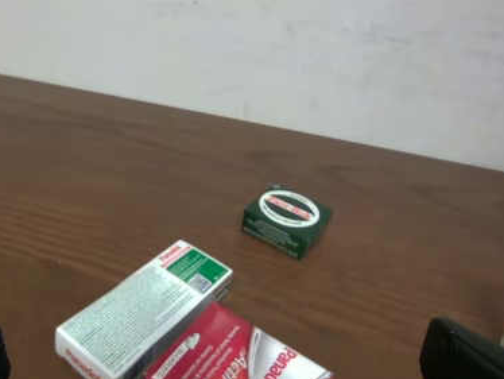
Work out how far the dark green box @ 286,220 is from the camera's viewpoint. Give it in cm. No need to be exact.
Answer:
38 centimetres.
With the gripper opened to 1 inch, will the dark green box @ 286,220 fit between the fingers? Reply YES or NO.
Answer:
NO.
